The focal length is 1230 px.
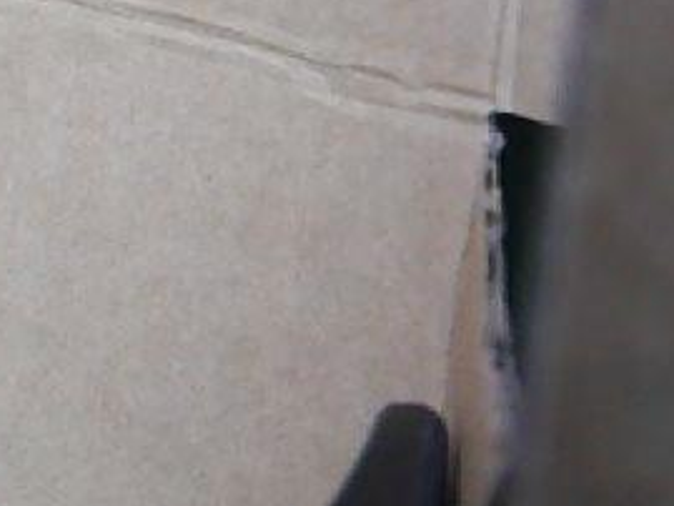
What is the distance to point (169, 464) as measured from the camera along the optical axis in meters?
0.23

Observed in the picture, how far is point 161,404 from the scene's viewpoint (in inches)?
8.87

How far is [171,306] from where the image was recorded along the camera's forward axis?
0.22m

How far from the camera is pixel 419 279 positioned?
0.652 feet

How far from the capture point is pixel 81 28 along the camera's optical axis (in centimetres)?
22.1

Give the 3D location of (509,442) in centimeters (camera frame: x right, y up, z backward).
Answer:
(1.5, -1.7, -11.0)

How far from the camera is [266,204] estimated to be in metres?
0.21

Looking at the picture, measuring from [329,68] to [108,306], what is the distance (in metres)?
0.06

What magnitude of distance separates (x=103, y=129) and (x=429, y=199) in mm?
64

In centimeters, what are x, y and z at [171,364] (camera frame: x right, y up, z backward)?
(-2.9, -2.0, -22.4)

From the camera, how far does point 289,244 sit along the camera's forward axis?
0.21 m

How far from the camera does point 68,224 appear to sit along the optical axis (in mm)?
230

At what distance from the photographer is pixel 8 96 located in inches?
9.08

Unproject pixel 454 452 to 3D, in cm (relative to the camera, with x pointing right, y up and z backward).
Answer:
(1.0, -1.7, -11.0)
